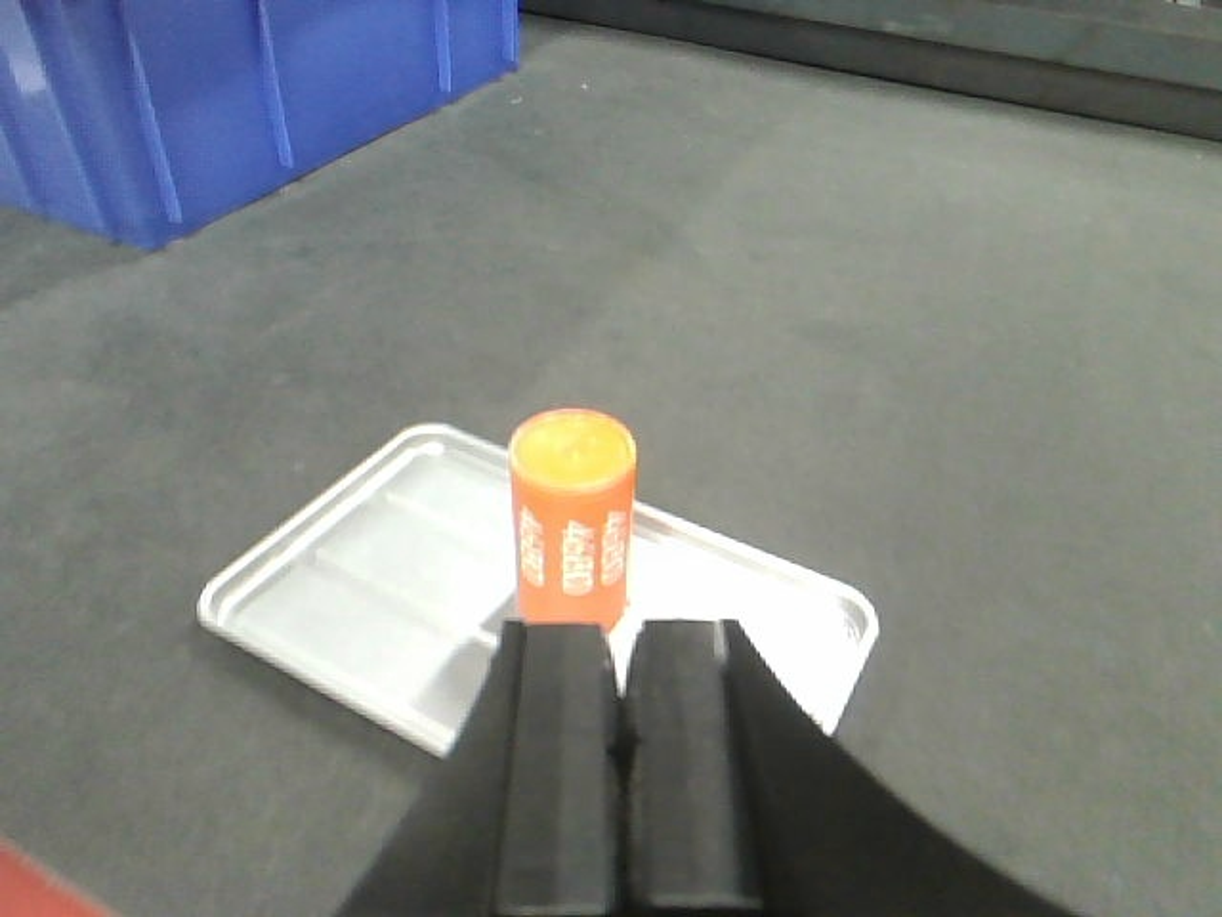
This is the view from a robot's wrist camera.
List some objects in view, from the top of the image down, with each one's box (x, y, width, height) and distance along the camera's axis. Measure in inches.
- blue plastic bin: [0, 0, 517, 248], 21.9 in
- orange cylindrical container: [510, 409, 126, 221], 12.9 in
- silver metal tray: [199, 424, 679, 331], 15.1 in

